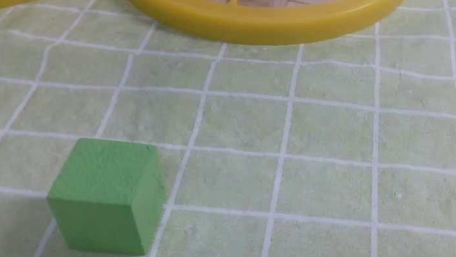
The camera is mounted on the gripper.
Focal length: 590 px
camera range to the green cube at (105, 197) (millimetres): 231
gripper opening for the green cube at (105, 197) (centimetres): 4.9
